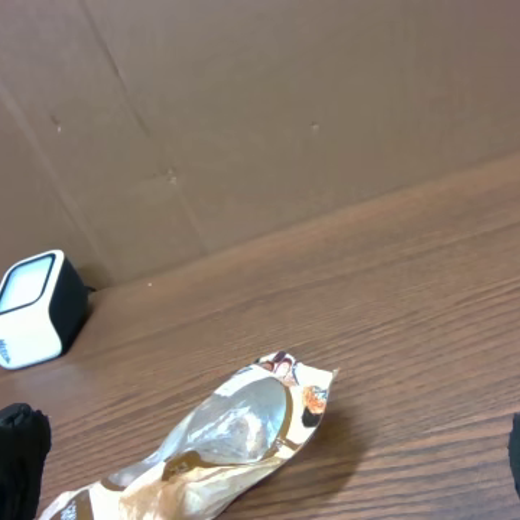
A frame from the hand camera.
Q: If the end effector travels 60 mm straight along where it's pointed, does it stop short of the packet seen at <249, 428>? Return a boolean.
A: true
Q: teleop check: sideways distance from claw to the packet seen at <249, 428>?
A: left 0.023 m
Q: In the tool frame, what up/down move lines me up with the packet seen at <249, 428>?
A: down 0.133 m
